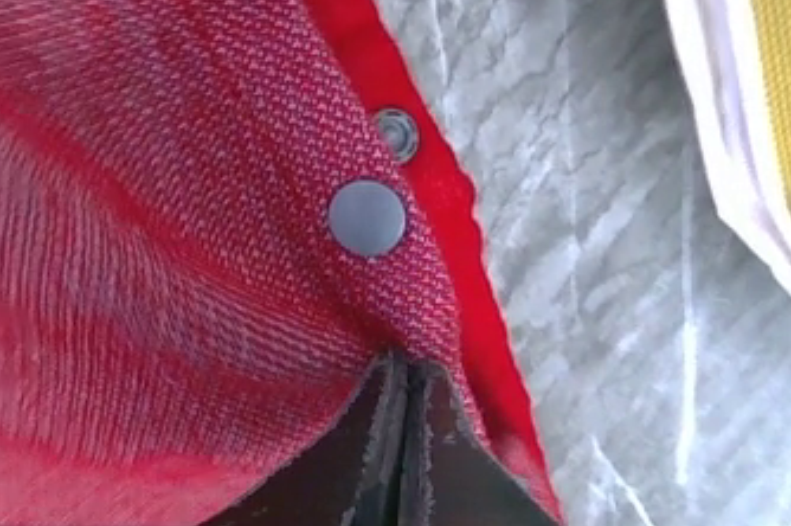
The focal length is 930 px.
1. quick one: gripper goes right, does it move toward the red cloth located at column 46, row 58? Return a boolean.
False
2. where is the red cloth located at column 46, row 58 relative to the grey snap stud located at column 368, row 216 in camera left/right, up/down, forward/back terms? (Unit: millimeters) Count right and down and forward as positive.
-52, -26, -1
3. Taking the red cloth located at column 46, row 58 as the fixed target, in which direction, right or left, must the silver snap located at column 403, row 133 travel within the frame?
left
